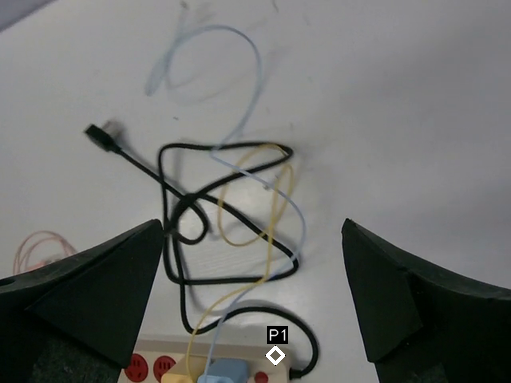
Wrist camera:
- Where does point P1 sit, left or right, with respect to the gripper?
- right
